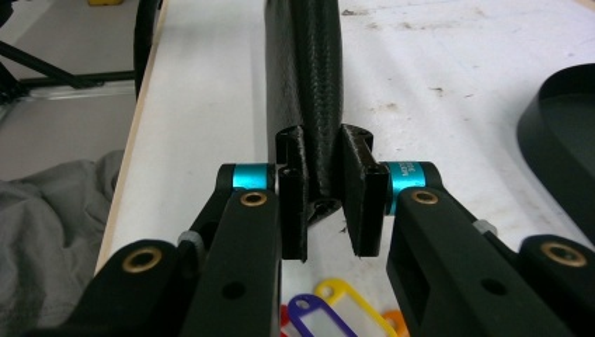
is the camera less than 10 inches away from the pouch at [309, 91]
Yes.

What's the z-distance of pixel [420, 145] from the camera? Report lengths in inches. Roughly is fine.
Approx. 9 inches.

Can you tell if pixel [49, 111] is closer to the camera than pixel [556, 167]?
No.

